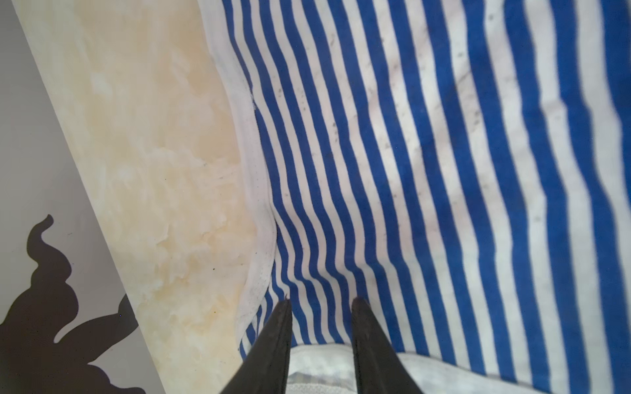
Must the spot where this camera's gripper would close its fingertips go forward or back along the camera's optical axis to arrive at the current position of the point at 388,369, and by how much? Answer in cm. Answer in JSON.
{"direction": "back", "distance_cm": 3.4}

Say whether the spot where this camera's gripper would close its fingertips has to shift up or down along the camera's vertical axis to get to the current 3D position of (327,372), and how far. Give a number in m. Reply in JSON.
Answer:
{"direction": "down", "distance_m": 0.042}

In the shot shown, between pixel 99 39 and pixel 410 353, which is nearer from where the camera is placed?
pixel 410 353

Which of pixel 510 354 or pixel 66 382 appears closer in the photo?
pixel 510 354

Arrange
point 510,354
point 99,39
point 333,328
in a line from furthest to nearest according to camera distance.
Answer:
1. point 99,39
2. point 333,328
3. point 510,354

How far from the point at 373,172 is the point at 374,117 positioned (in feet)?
0.07

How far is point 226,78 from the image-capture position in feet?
0.35

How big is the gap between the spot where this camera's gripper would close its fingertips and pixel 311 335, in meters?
0.03

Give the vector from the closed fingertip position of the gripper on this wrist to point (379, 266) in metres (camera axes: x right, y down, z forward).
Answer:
(0.027, -0.020, 0.001)

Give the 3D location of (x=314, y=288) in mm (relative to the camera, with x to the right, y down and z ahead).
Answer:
(-2, 47, 112)

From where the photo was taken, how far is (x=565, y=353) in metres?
0.07

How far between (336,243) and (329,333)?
47 millimetres

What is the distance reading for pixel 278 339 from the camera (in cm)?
7.1

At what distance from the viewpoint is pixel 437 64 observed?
73mm

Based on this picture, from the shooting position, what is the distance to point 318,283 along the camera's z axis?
110mm

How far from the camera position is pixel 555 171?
66 millimetres

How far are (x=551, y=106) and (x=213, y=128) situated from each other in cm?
13.5

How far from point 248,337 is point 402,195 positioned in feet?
0.42

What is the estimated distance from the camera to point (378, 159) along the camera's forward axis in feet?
0.28

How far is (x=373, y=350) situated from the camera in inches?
2.60

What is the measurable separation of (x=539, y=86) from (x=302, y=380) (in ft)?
0.54

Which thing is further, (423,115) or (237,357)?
(237,357)

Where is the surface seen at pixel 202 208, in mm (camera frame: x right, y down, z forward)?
(-70, 11, 133)

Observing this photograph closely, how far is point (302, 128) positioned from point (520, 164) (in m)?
0.08

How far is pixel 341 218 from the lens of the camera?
0.10 m

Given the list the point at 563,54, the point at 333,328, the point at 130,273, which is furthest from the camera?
the point at 130,273

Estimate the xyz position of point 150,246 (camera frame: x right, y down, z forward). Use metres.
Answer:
(-0.125, 0.040, 0.165)
